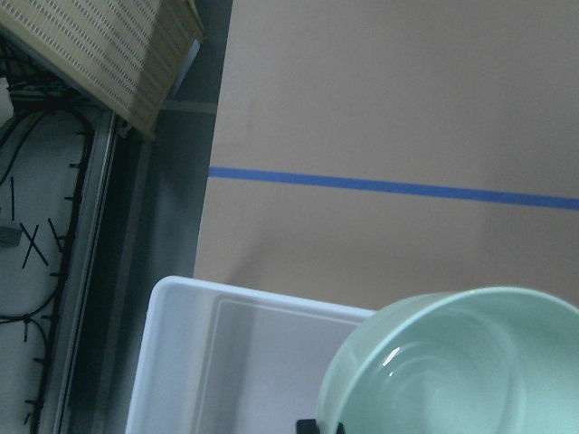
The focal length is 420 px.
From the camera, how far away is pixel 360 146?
15.02 inches

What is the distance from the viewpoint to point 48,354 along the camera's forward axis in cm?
113.4

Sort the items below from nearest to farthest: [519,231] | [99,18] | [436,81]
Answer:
[519,231] < [436,81] < [99,18]

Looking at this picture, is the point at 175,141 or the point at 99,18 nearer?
the point at 99,18

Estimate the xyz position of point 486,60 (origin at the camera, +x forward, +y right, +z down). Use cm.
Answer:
(37.9, 17.7, -14.4)

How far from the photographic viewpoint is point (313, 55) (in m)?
0.40

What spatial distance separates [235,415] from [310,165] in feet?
0.74

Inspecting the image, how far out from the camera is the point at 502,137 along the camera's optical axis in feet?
1.20

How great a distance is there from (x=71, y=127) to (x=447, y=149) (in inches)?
46.80

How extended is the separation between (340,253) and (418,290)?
7.2cm

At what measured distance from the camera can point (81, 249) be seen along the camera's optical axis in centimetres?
117.2

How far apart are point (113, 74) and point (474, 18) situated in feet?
3.05

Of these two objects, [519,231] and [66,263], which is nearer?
[519,231]

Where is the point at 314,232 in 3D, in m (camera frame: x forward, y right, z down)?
(0.375, 0.022, 0.012)

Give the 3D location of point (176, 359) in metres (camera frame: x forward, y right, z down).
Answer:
(0.325, -0.087, 0.108)

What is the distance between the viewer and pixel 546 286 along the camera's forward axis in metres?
0.34

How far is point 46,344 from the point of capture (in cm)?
114.1

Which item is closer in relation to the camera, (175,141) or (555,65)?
(555,65)

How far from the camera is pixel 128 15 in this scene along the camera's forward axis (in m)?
1.04

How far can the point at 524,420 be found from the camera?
0.20m

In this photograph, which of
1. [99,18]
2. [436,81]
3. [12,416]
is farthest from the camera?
[12,416]

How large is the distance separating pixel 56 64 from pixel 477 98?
0.86 metres

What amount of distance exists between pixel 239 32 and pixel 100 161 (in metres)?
0.93
